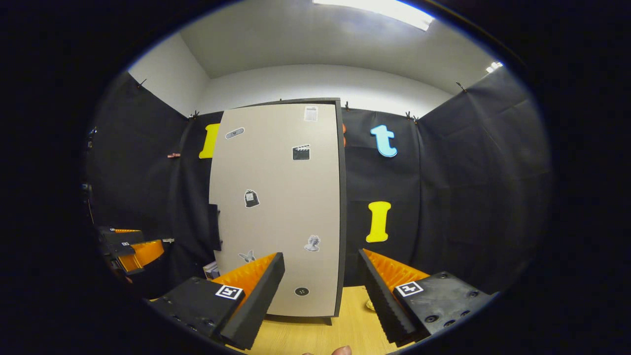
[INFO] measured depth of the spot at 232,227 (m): 0.375
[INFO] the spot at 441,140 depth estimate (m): 0.814
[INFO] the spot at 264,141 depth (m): 0.420
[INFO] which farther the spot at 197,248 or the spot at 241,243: spot at 197,248
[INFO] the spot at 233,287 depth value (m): 0.065
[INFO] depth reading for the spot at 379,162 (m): 1.077
